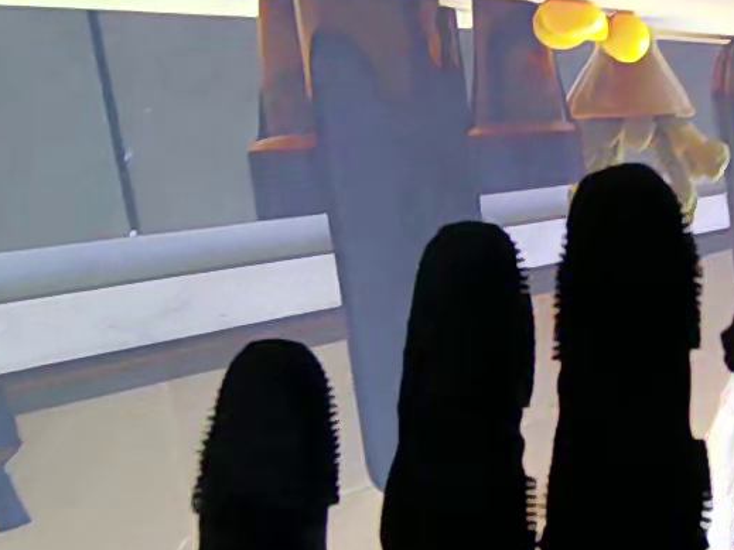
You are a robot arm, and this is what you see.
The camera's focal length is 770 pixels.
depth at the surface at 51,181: 34 centimetres
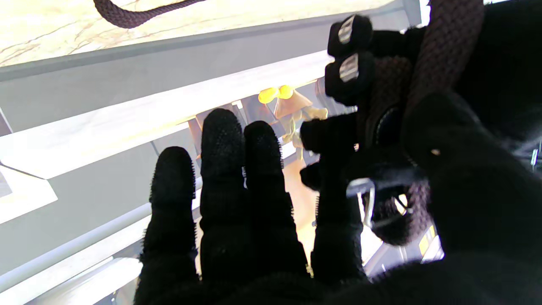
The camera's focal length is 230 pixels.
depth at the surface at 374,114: 12 centimetres
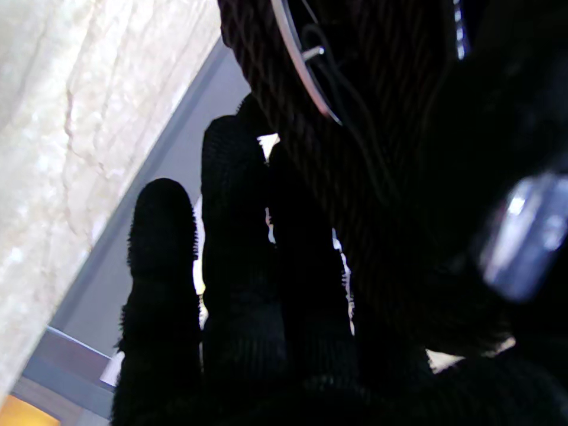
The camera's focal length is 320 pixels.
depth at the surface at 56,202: 29 centimetres
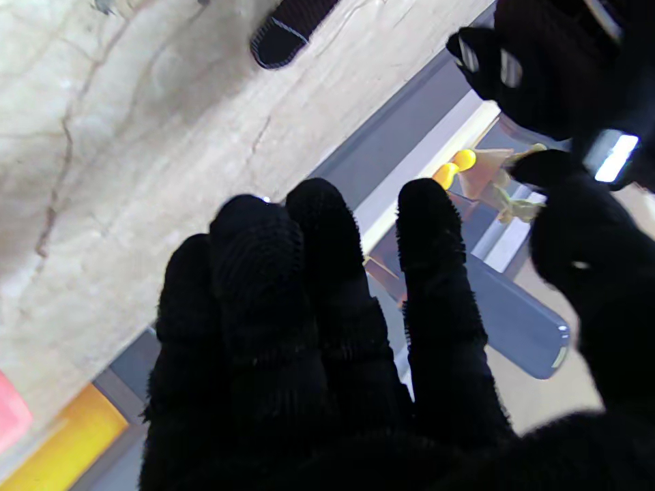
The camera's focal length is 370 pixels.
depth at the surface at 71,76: 18 centimetres
